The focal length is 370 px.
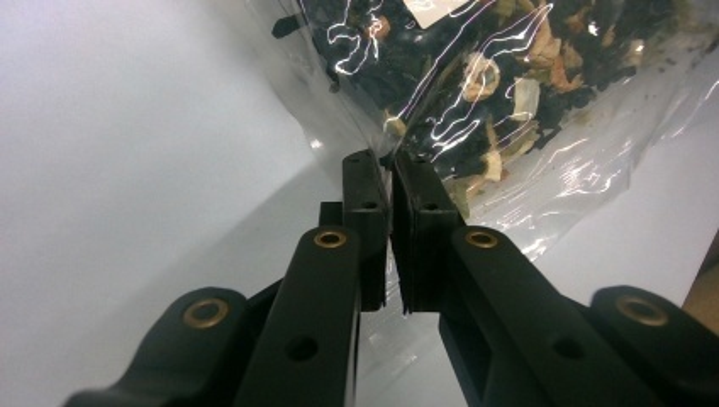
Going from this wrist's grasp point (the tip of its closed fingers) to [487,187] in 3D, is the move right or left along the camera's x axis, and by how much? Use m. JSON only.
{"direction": "right", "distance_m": 0.034}

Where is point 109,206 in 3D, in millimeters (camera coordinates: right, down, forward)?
(-61, 0, 89)

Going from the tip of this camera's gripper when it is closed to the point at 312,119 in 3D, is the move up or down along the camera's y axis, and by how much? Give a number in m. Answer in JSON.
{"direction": "up", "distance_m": 0.018}

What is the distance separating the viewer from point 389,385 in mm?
103

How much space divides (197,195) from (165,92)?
0.096 feet

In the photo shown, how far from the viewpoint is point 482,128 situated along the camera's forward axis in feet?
0.364

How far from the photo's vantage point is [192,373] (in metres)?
0.048

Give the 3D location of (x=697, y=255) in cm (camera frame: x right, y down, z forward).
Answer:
(14.5, 2.2, 15.7)

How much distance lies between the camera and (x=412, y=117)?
10.8 cm

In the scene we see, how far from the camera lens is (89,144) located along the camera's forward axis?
0.090m

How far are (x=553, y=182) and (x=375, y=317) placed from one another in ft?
0.248

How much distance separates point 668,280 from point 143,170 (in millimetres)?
193

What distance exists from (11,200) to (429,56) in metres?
0.112

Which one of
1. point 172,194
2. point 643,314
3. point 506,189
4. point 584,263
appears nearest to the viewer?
point 643,314

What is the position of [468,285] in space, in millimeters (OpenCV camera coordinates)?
(20, 15, 66)

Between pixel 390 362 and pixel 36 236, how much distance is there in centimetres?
9.3

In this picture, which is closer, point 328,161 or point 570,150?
point 328,161

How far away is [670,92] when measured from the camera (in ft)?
0.517

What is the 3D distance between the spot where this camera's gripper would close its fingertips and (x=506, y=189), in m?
0.041

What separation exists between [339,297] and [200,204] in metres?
0.053

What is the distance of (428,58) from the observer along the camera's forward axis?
109 millimetres

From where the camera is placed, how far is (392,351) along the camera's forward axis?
105 millimetres

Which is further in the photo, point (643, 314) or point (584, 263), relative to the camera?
point (584, 263)

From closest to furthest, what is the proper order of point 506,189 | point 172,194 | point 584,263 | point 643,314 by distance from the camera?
point 643,314, point 172,194, point 506,189, point 584,263

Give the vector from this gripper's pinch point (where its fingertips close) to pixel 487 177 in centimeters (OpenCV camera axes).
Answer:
(3.4, -0.3, 0.2)

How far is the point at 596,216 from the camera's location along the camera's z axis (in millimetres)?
140
